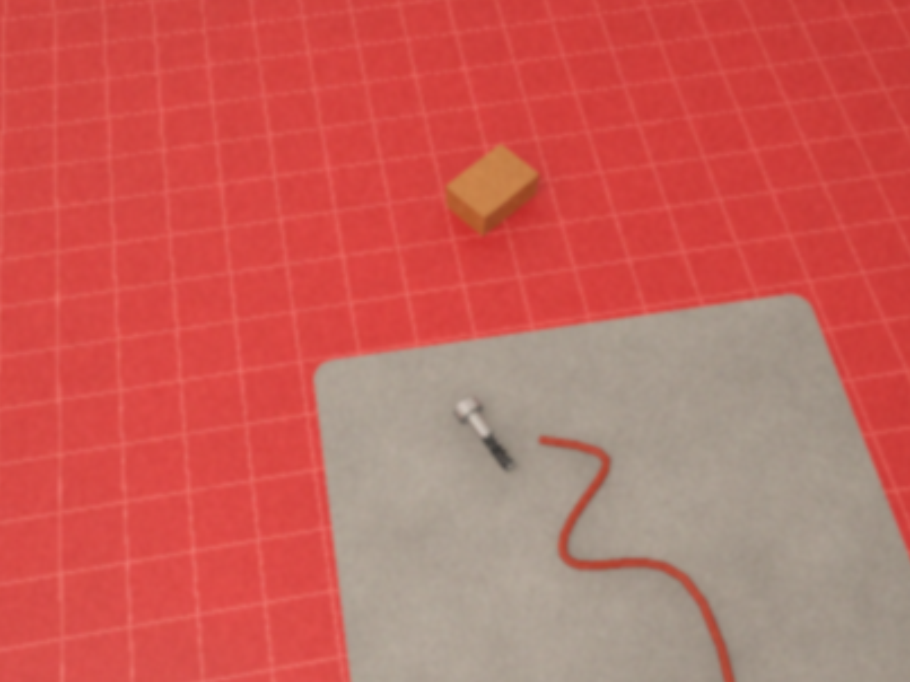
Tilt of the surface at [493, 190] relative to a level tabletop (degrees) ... 1 deg
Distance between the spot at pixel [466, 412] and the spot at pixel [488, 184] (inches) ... 6.0 in
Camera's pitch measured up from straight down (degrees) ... 30 deg
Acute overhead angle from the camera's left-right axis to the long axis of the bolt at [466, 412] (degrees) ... 56 deg
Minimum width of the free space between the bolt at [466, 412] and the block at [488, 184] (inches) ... 4.5 in
